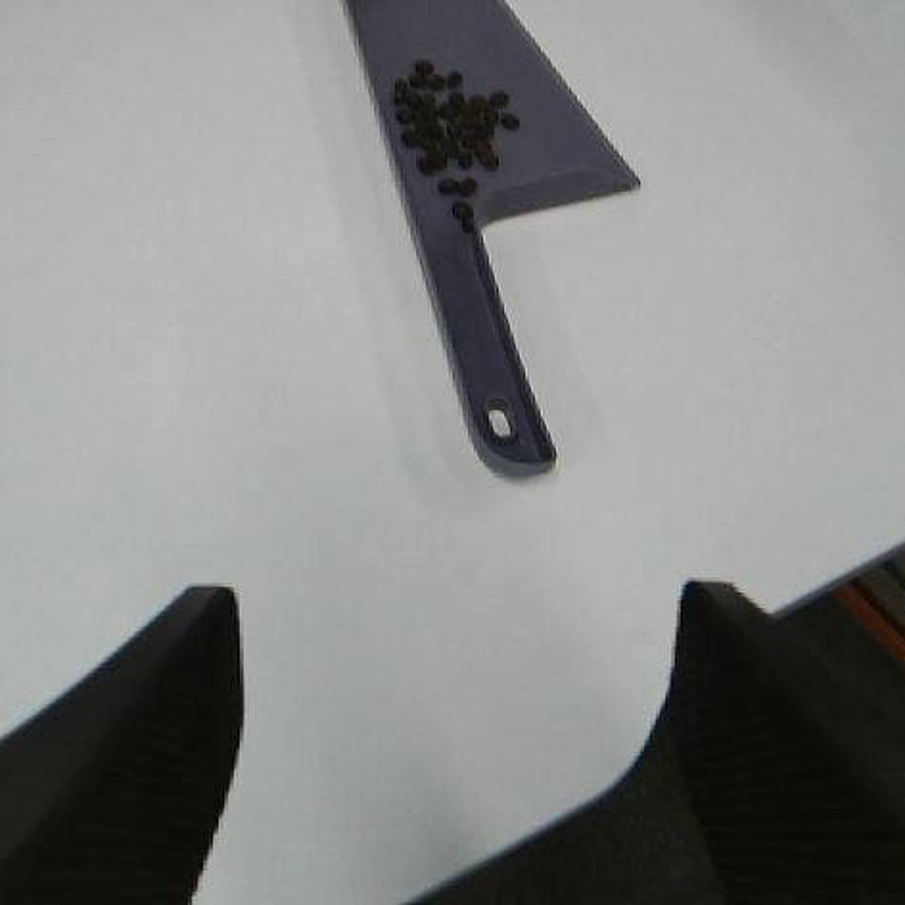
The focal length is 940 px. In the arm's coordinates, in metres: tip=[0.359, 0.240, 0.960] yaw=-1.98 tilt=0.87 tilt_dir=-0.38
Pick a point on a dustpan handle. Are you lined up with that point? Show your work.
Dustpan handle: pixel (495, 359)
Spot straight below the gripper: (457, 828)
Gap right in the image ~ 0.016 m
Gap up in the image ~ 0.189 m
Image right, in the arm's axes = (cos(yaw), sin(yaw)) = (cos(-1.98), sin(-1.98)) = (-0.398, -0.917)
Image up, in the arm's axes = (-sin(yaw), cos(yaw)) = (0.917, -0.398)
Move = gap right * image right + gap up * image up = 0.016 * (-0.398, -0.917) + 0.189 * (0.917, -0.398) = (0.167, -0.090) m
New position = tip + move = (0.359, 0.240) + (0.167, -0.090) = (0.526, 0.150) m
Length of the move = sqrt(0.167**2 + (-0.090)**2) = 0.190 m
Lined up (within 0.02 m)? 0.190 >= 0.02, so no
